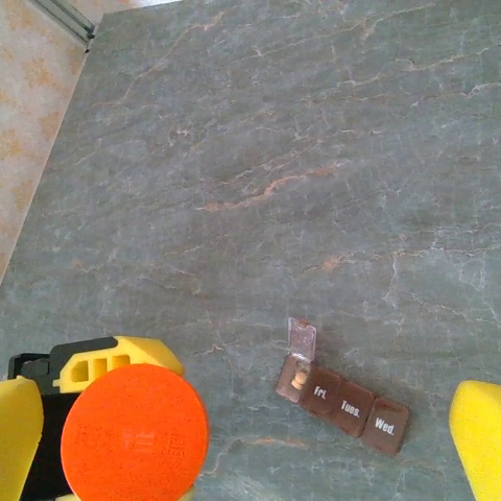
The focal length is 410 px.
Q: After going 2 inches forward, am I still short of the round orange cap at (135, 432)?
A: no
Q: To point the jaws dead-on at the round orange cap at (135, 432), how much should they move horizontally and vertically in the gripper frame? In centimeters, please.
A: left 3.8, down 4.7
